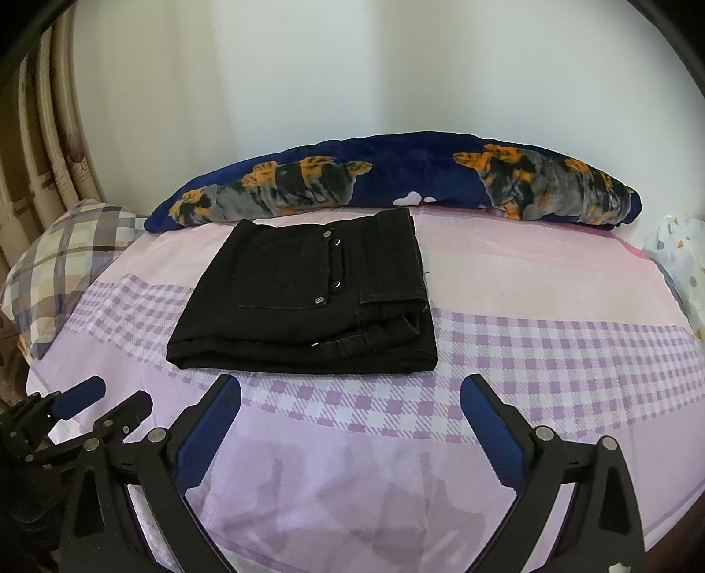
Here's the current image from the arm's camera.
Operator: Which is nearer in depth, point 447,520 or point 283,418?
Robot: point 447,520
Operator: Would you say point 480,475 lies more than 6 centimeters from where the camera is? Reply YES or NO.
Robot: YES
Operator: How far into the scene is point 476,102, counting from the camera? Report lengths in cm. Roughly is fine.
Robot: approximately 39 centimeters
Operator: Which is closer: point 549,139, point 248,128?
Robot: point 549,139
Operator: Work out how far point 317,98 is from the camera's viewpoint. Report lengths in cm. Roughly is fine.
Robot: approximately 44 centimeters
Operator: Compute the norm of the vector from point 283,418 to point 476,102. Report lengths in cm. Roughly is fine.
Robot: approximately 60 centimeters
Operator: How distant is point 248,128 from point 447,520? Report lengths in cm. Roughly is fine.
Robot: approximately 73 centimeters
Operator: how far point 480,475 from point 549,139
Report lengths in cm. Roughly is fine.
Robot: approximately 62 centimeters
